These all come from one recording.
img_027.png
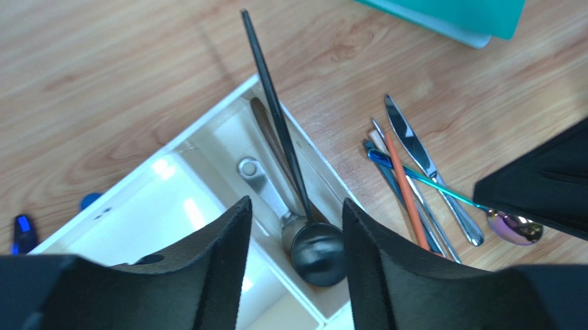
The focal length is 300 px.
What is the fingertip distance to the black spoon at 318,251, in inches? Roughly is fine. 4
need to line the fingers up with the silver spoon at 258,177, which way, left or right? left
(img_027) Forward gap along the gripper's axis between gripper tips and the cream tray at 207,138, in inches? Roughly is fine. 4
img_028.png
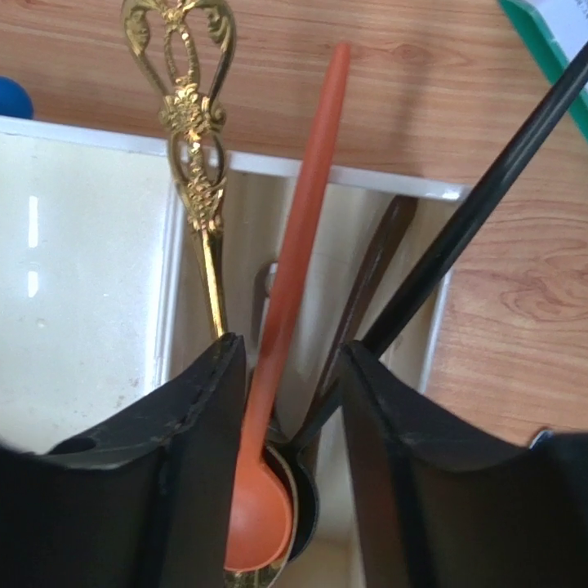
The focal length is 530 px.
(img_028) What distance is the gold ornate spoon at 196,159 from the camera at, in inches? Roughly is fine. 5
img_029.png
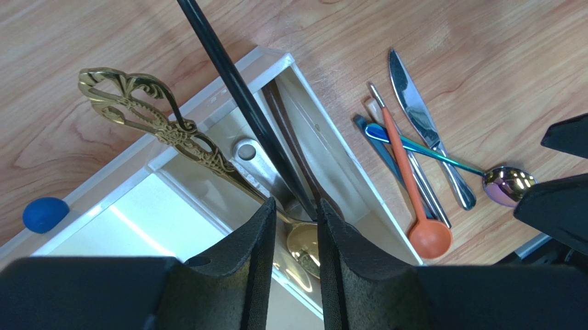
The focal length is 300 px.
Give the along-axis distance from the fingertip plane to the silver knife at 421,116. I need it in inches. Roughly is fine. 4
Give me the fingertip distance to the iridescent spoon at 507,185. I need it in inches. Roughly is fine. 9
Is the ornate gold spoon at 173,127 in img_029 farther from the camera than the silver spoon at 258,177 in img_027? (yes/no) No
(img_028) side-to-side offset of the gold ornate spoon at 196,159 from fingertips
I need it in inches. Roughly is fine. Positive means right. -1
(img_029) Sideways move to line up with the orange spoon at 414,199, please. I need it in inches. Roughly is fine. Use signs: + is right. +4
